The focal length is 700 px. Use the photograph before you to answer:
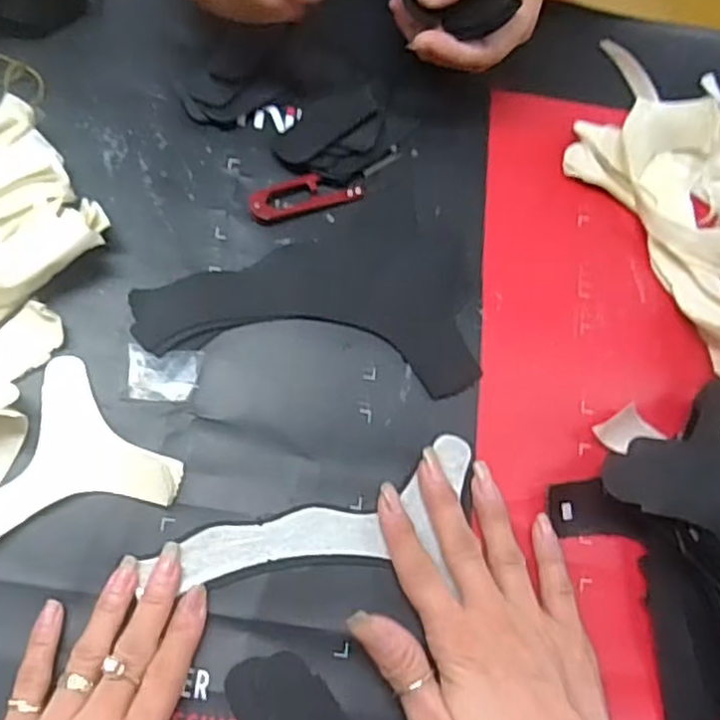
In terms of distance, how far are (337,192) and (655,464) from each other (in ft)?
0.75

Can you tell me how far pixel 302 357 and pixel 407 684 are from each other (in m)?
0.17

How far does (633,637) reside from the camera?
0.38 meters

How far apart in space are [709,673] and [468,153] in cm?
31.1

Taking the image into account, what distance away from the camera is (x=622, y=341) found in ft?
1.41

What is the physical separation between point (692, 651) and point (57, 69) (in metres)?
0.48

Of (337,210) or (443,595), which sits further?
(337,210)

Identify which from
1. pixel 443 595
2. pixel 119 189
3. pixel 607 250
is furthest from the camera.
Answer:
pixel 607 250

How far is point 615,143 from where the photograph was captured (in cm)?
44.8

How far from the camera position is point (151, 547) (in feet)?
1.14

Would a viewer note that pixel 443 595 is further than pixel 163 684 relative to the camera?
Yes

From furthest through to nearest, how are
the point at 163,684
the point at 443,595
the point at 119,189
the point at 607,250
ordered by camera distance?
the point at 607,250 → the point at 119,189 → the point at 443,595 → the point at 163,684

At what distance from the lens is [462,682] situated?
328 millimetres

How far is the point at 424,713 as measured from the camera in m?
0.32

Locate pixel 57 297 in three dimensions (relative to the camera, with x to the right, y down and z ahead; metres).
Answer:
(-0.167, -0.034, 0.371)

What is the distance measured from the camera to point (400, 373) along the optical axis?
395 millimetres

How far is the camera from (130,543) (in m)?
0.35

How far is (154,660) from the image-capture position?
31.8 centimetres

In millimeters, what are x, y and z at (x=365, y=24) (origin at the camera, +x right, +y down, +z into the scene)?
(3, -215, 446)

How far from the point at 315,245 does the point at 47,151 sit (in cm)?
16.3

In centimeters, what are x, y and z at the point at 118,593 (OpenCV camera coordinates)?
(-11.7, 11.2, 33.3)

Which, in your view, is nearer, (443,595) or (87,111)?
(443,595)

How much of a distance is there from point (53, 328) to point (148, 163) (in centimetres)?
11.7
